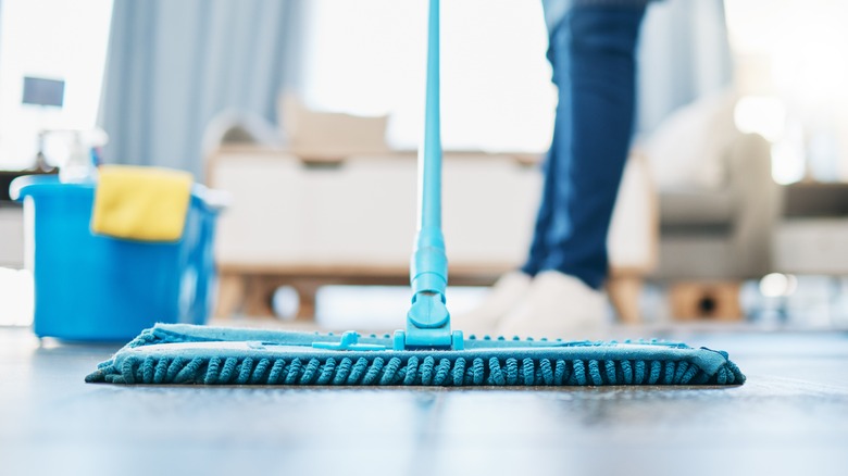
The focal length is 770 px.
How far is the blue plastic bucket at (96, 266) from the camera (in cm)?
105.9
